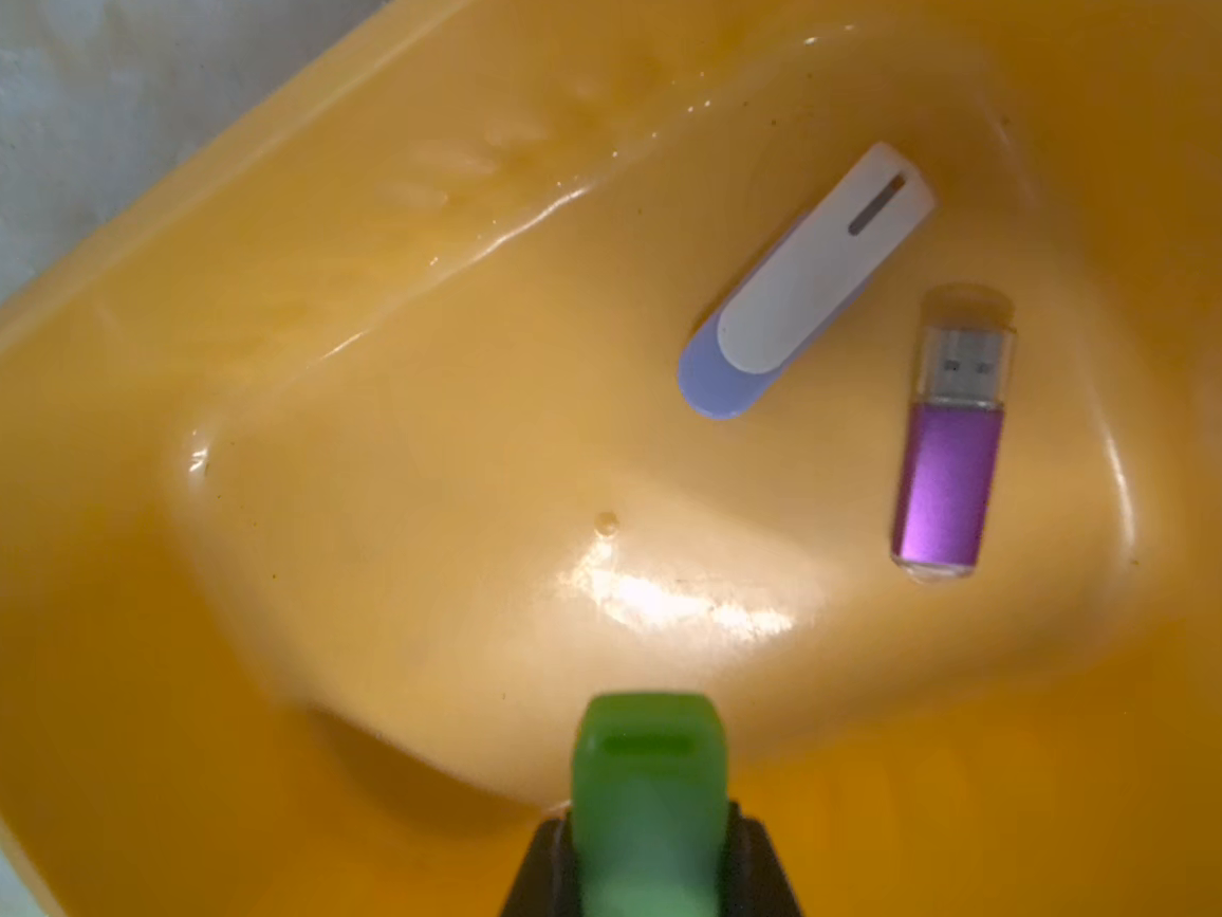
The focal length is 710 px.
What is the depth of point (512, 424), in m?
0.166
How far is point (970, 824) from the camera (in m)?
0.141
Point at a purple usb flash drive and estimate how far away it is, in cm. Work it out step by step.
Position in the image: (960, 387)
Edges: (929, 580), (971, 327)
Size in pixels = √((971 − 929)² + (580 − 327)²) = 256 px
Actual size ≈ 5.0 cm
Depth = focal length × actual size / size in pixels = 710 × 5.0 / 256 = 13.9 cm
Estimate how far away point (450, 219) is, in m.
0.148
